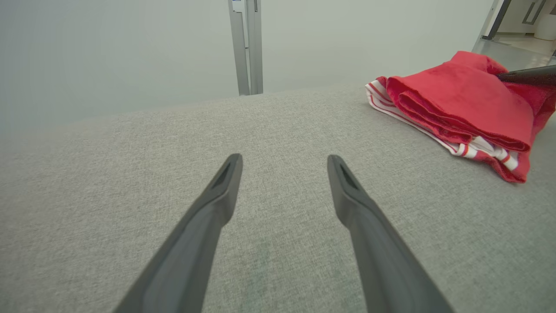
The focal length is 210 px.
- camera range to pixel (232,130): 25.6cm
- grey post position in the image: (255,58)
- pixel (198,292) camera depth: 6.2cm
